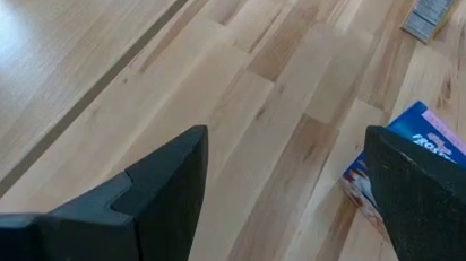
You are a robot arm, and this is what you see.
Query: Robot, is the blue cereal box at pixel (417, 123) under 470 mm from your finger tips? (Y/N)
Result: Y
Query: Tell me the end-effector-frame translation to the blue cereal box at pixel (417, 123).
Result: 105 mm right, then 65 mm down, then 142 mm forward
